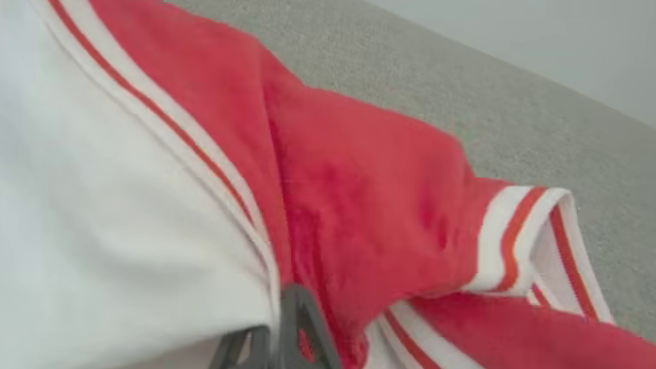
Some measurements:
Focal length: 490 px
> Tell me the distance from the viewpoint to the point at (158, 192).
[A] 6 cm [B] 12 cm
[B]
> Give the depth of the point at (45, 253) relative to the camera.
[A] 12 cm [B] 22 cm [C] 6 cm [D] 41 cm
[A]
> What is the distance between the camera and the point at (640, 129)?
[A] 19 cm [B] 53 cm [C] 32 cm
[C]
> Using depth, how far is the point at (158, 192) from the point at (45, 253)?
[A] 2 cm [B] 3 cm
[B]
